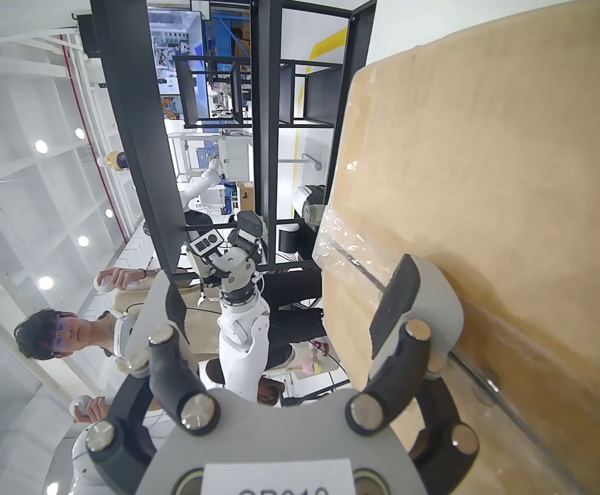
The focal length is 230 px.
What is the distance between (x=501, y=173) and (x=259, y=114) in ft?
2.43

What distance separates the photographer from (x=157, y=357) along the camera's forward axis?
0.229 ft

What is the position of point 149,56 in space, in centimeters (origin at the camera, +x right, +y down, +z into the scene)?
(-40.8, -53.8, 58.8)

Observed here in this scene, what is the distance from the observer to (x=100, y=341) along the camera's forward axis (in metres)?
0.87

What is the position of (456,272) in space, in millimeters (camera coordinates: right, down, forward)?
(67, 11, 91)

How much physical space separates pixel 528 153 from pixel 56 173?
16.568 feet

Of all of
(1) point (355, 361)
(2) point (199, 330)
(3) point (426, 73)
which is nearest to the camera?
(3) point (426, 73)

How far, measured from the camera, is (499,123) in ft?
0.22

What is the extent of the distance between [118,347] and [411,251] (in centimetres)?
108.0

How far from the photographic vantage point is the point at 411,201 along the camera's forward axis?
111mm

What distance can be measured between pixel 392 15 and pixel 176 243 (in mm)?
781

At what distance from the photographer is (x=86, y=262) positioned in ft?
12.54

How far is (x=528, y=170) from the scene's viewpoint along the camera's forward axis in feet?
0.20

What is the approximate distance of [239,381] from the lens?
48.0cm

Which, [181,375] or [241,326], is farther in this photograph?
[241,326]

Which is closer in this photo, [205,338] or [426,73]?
[426,73]

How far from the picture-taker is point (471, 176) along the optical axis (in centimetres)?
8.0
